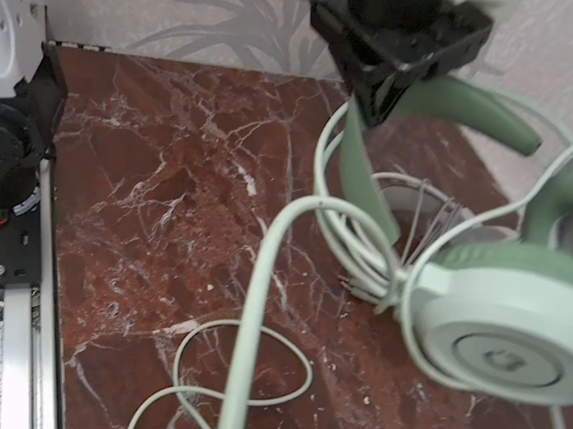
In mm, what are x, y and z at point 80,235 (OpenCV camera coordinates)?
(-211, 21, 413)

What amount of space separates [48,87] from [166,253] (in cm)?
19.4

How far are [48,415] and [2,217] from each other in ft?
0.58

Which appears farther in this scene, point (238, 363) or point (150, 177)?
point (150, 177)

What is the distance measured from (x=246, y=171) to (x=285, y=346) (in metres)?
0.22

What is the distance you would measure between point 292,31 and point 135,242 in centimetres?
49.5

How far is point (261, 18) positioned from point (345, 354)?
1.712 ft

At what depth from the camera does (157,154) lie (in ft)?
1.70

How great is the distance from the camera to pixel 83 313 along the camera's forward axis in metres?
0.37

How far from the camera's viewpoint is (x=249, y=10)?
0.71 meters

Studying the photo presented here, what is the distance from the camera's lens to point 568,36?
768mm

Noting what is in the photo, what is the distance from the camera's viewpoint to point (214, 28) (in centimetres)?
71.3

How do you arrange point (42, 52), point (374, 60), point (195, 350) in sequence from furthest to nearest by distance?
point (195, 350) > point (42, 52) > point (374, 60)

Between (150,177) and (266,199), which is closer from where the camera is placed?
(150,177)

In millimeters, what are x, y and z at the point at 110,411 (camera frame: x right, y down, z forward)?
(-147, 154, 338)

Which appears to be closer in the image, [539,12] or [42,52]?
[42,52]

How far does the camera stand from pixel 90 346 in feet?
1.18

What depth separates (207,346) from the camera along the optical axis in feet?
1.34

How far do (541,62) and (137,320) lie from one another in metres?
0.75

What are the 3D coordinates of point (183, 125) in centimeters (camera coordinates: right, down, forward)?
(-14.0, -11.0, 56.6)

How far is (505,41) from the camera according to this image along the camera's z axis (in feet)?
2.78

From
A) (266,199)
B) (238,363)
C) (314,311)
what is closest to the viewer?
(238,363)

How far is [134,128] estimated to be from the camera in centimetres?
52.5
